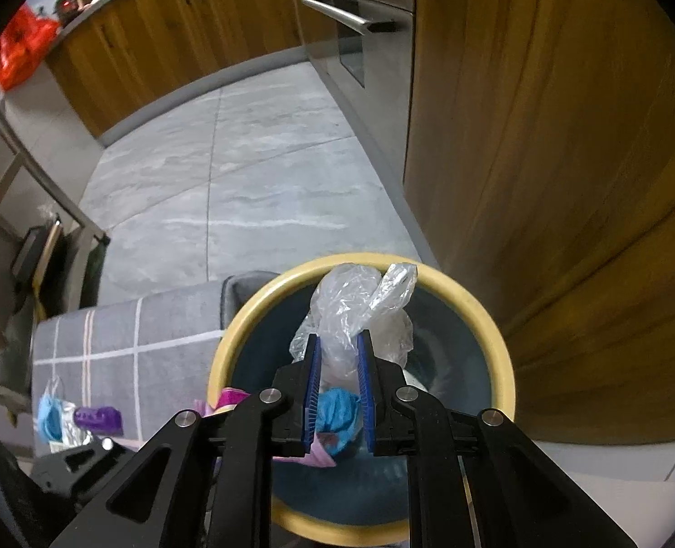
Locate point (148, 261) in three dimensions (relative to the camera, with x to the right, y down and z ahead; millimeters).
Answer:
(-511, -35, 625)

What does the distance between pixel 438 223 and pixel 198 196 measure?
64.7 cm

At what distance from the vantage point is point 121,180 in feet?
2.759

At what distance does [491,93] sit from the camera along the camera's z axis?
169 millimetres

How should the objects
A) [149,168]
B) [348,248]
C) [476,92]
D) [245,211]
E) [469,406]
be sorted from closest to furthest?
[476,92]
[469,406]
[348,248]
[245,211]
[149,168]

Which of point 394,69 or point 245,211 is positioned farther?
point 245,211

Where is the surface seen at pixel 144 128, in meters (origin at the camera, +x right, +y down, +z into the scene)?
(-0.988, -0.741, 1.023)

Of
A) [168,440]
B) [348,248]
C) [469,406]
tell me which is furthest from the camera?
[348,248]

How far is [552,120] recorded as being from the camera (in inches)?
4.81

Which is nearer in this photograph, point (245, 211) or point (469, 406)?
point (469, 406)

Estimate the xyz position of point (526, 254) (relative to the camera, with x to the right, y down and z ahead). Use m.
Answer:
(0.165, -0.017, 0.202)

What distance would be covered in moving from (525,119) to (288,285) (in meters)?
0.243

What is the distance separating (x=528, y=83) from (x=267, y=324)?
29.8cm

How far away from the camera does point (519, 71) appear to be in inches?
5.01

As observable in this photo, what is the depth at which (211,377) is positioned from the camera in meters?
0.214

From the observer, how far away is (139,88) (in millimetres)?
860

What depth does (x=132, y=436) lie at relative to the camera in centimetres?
22.0

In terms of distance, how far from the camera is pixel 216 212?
2.178 feet

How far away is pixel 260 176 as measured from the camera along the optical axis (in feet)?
2.300

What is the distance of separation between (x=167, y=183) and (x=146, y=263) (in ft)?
0.998

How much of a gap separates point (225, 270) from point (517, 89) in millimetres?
595

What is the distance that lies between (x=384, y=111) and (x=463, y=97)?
256 mm

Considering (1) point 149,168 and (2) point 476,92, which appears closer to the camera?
(2) point 476,92
